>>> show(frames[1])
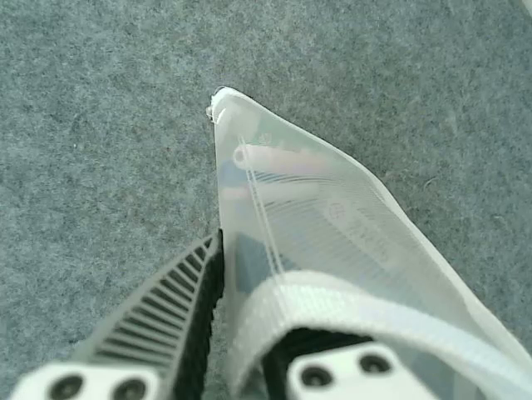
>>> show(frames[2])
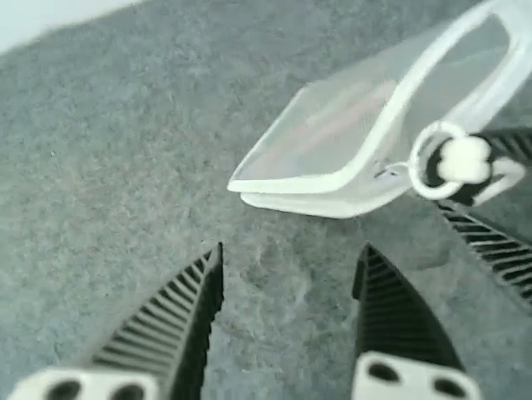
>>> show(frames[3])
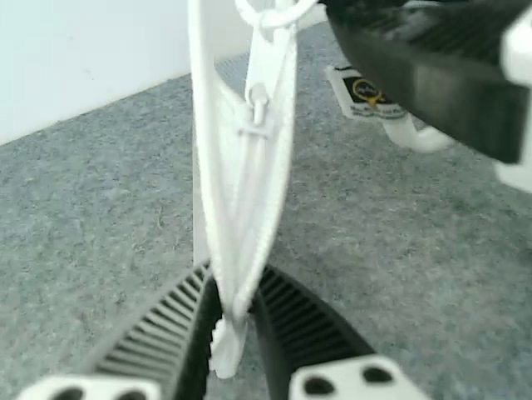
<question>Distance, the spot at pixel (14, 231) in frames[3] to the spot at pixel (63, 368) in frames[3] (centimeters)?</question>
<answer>11.1 cm</answer>
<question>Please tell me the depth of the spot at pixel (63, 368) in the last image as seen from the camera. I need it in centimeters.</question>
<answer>23.4 cm</answer>
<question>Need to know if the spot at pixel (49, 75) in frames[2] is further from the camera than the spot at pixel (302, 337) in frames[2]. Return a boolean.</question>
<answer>true</answer>
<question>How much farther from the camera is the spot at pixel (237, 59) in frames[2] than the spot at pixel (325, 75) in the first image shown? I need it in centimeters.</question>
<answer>9.1 cm</answer>
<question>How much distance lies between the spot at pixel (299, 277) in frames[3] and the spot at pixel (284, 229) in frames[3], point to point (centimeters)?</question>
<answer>3.4 cm</answer>
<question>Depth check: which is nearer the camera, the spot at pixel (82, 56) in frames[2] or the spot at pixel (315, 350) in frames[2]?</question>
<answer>the spot at pixel (315, 350) in frames[2]</answer>
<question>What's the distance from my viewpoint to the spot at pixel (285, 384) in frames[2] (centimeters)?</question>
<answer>28.5 cm</answer>
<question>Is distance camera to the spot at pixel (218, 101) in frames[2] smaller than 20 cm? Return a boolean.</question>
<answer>false</answer>
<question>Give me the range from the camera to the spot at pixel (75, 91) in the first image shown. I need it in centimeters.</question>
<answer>22.5 cm</answer>
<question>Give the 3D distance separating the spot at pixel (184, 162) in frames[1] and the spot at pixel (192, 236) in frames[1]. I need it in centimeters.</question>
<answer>4.9 cm</answer>
